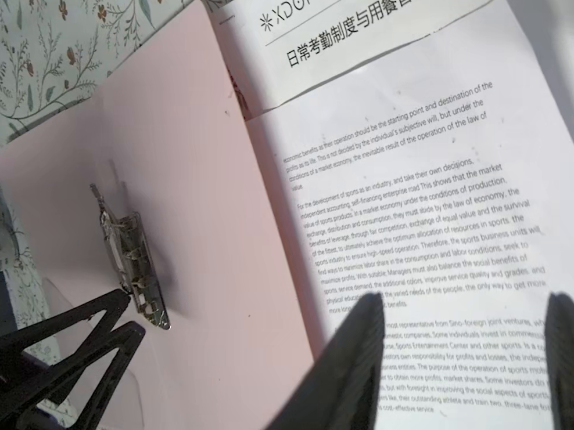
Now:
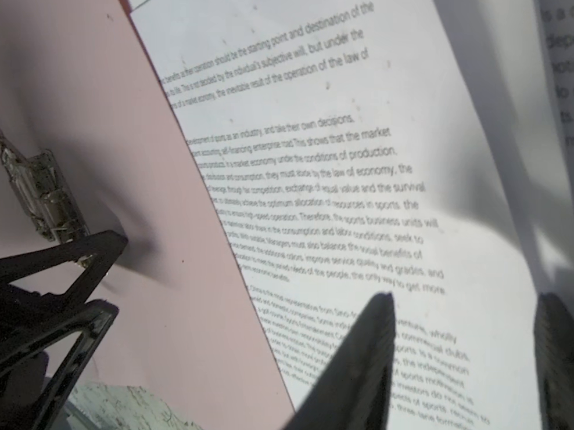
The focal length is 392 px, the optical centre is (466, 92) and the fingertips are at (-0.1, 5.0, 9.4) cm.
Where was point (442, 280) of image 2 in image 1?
[544, 274]
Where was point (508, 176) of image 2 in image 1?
out of view
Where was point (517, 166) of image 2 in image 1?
out of view
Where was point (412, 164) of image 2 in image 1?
[519, 187]
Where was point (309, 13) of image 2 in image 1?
[442, 92]
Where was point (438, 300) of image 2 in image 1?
[541, 292]
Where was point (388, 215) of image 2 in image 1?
[499, 230]
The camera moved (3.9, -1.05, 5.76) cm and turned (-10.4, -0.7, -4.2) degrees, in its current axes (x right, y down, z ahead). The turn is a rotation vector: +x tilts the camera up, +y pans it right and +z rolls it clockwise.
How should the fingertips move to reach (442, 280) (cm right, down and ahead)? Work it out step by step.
In image 1: (544, 274)
Lens distortion: small
Corrected for the turn = (544, 274) rotated by (10.4, 0.7, 4.2) degrees = (534, 199)
Parallax in x = 534 − 442 = 92 px
Pixels from centre = 534 − 466 = 68 px
Depth = (focal length × move right − pixels from centre × move ahead) ÷ parallax = (392 × 3.9 − 68 × 5.76) ÷ 92 = (1528.8 − 391.68) ÷ 92 = 1137.12 ÷ 92 = 12.4 cm
Right of the camera ≈ -0.7 cm
Down from the camera ≈ 5.6 cm
Offset = (right, down, depth) − fingertips = (-0.7, 5.6, 12.4) − (-0.1, 5.0, 9.4) = (-0.6, 0.6, 3.0) cm
Between the fingers? no
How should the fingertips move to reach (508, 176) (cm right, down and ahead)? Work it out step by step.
In image 1: out of view, so can't triangulate
Depth ≈ 10.1 cm
Right of the camera ≈ 1.1 cm
Down from the camera ≈ 2.0 cm
Offset = (right, down, depth) − fingertips = (1.1, 2.0, 10.1) − (-0.1, 5.0, 9.4) = (1.2, -3.0, 0.7) cm
Between the fingers? no
